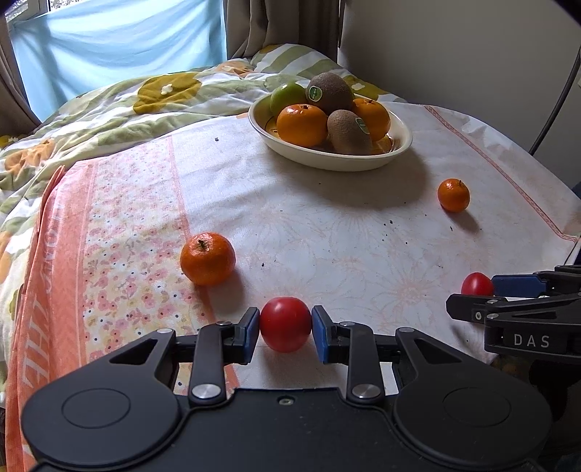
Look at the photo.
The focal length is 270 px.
**I'm curious how wide the orange at pixel (206,257) is. Reply in plain English.**
The orange at pixel (206,257) is approximately 0.039 m in width.

**How far is the light blue cloth at pixel (174,41) from where the picture was taken? Reply in plain English.**
In camera coordinates, the light blue cloth at pixel (174,41) has a depth of 1.020 m.

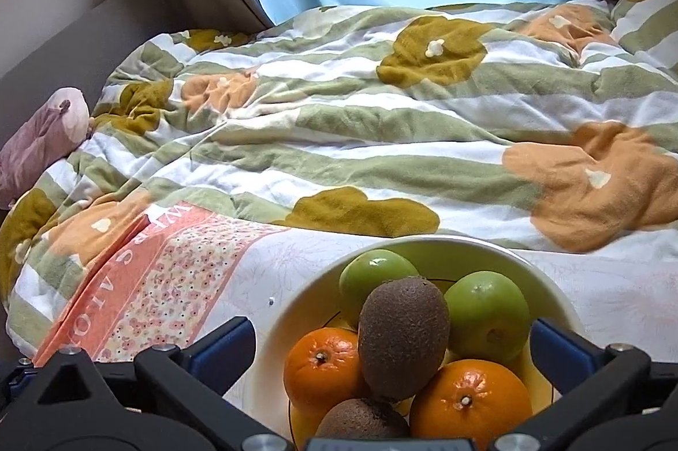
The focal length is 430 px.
**I'm curious how wide the darker kiwi at pixel (403,331) is. Reply in plain English.**
The darker kiwi at pixel (403,331) is approximately 0.044 m in width.

**How far is the darker kiwi at pixel (403,331) from where the picture was taken? Reply in plain English.**
In camera coordinates, the darker kiwi at pixel (403,331) has a depth of 0.199 m.

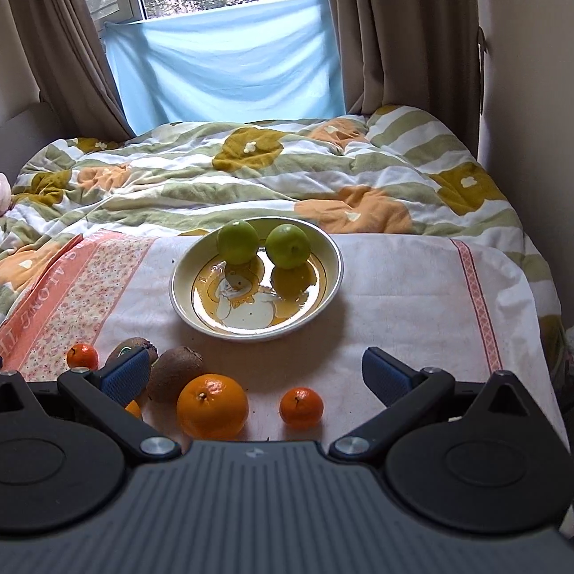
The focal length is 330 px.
**I'm curious how wide the green apple at pixel (287,243) is. Reply in plain English.**
The green apple at pixel (287,243) is approximately 0.051 m in width.

**How far is the green apple at pixel (287,243) from where the picture was taken? Reply in plain English.**
In camera coordinates, the green apple at pixel (287,243) has a depth of 0.379 m.

